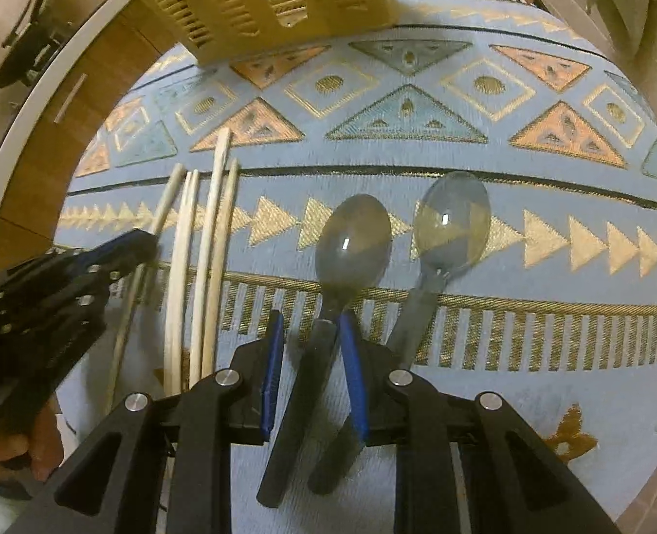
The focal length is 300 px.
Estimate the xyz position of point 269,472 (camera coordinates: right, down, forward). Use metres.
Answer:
(-0.028, 0.106, 0.124)

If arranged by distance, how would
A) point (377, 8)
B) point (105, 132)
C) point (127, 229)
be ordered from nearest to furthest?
point (377, 8) < point (127, 229) < point (105, 132)

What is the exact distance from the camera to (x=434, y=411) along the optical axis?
0.07m

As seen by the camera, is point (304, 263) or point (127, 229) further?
point (127, 229)

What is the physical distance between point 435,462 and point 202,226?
6.52 inches

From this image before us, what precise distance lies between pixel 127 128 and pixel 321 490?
13.22 inches

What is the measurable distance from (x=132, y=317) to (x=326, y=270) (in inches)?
5.44

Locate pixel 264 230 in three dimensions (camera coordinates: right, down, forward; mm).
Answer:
(-34, -19, 154)

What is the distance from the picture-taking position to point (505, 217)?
0.399 ft

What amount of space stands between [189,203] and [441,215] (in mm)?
147

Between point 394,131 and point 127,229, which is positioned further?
point 127,229

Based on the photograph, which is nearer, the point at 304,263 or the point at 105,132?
the point at 304,263

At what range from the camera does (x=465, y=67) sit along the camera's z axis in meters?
0.14

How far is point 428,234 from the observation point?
130 mm

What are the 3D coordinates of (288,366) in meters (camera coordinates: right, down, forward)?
(-0.018, 0.047, 0.135)

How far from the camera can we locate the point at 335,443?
0.395 feet

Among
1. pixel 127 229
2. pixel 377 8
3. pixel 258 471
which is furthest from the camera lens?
pixel 127 229

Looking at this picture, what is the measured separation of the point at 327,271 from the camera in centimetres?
13.9

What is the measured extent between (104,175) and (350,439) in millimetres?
296

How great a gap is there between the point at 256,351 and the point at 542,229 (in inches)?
5.31

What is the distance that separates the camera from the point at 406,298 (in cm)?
12.7

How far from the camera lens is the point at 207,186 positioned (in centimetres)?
17.3

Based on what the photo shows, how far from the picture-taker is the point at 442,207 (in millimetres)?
131
